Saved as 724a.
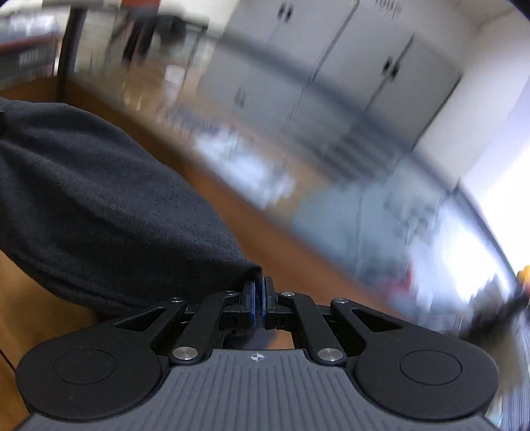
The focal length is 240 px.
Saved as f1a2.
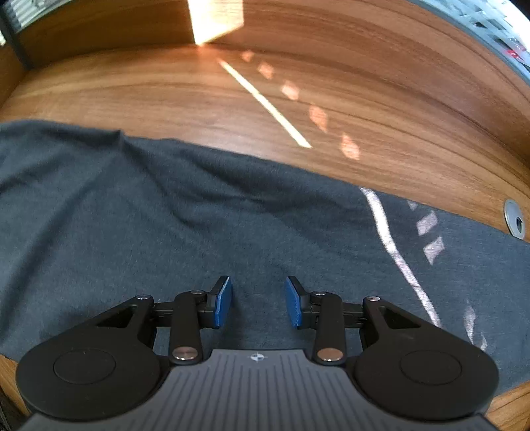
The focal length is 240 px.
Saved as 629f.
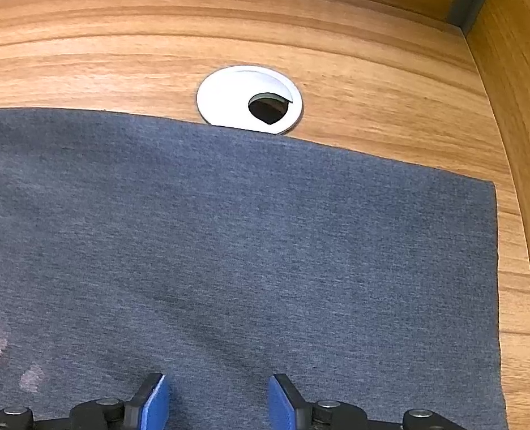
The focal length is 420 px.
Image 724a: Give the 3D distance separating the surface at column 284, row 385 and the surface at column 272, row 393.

Around 0.3 cm

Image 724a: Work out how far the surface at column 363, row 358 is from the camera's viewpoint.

Around 5.1 cm

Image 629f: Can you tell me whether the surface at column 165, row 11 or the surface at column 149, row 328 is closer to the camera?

The surface at column 149, row 328

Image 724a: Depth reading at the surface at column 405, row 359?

Around 4.8 cm

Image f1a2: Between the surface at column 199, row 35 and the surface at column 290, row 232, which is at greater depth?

The surface at column 199, row 35

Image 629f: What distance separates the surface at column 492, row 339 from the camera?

Around 19.3 cm

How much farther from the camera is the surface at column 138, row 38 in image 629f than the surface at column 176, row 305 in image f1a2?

19.2 cm

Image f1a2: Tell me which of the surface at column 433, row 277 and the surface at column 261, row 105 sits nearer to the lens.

The surface at column 433, row 277

